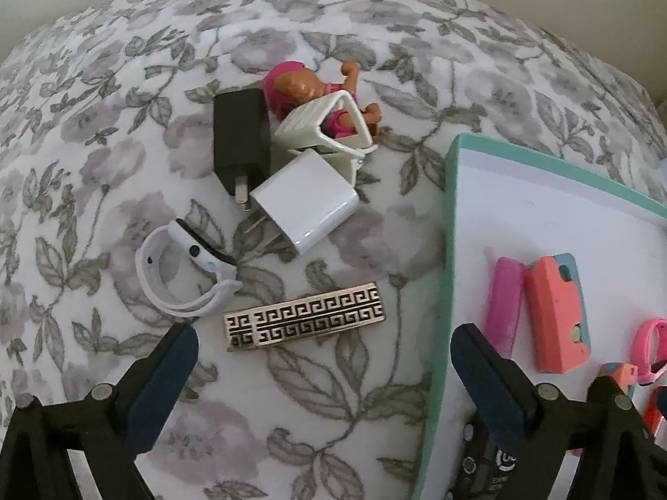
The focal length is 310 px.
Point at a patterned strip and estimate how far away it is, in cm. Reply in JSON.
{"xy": [353, 307], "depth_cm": 14.8}
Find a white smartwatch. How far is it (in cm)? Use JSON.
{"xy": [177, 231], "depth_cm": 14.3}
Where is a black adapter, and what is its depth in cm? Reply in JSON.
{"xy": [240, 112], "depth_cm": 15.8}
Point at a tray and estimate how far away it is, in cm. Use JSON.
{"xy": [514, 202], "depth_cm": 17.7}
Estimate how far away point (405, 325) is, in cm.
15.8
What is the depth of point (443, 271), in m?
0.167
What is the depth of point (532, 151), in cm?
15.8
